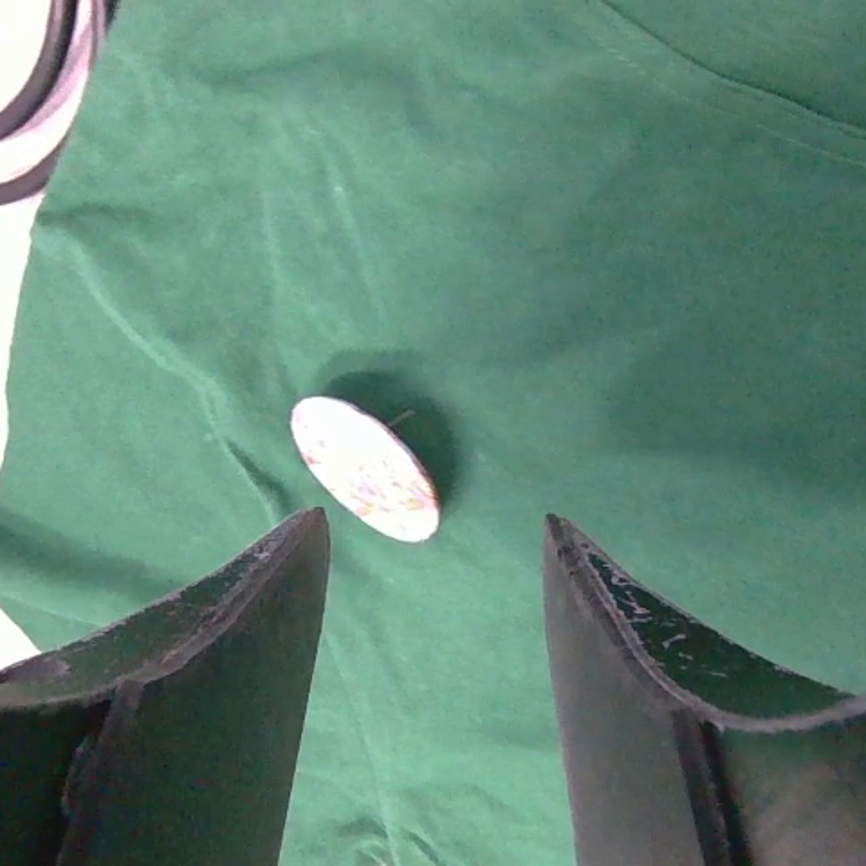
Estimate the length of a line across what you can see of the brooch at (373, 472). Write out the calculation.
True size: about 4.4 cm
Endpoints: (296, 406), (437, 527)
Size in the image = sqrt((437 - 296)^2 + (527 - 406)^2) = 186 px
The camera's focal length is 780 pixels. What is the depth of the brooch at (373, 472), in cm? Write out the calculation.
Distance = focal length * true size / size in the image = 780 * 4.4 / 186 = 18.5 cm
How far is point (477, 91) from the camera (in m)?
0.143
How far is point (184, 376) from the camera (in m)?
0.203
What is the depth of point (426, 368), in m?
0.175
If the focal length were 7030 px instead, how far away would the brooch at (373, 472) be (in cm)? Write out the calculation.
Distance = focal length * true size / size in the image = 7030 * 4.4 / 186 = 166.3 cm
